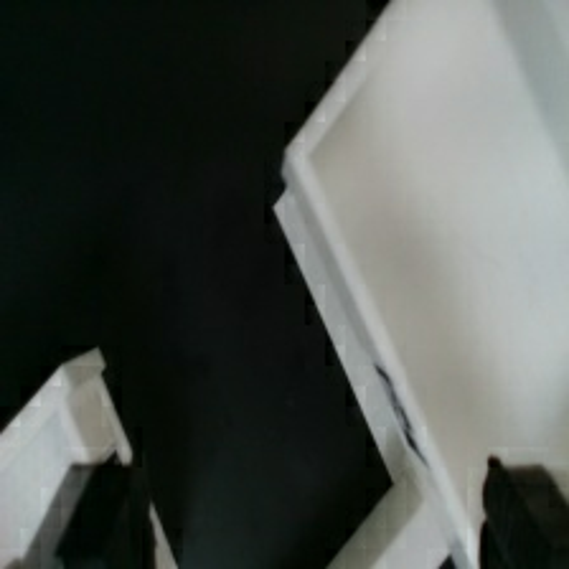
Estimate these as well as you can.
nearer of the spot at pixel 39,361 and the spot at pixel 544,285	The spot at pixel 544,285
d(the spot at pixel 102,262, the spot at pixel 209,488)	9.3 cm
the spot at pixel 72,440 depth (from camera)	18.3 cm
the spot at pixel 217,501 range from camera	22.9 cm
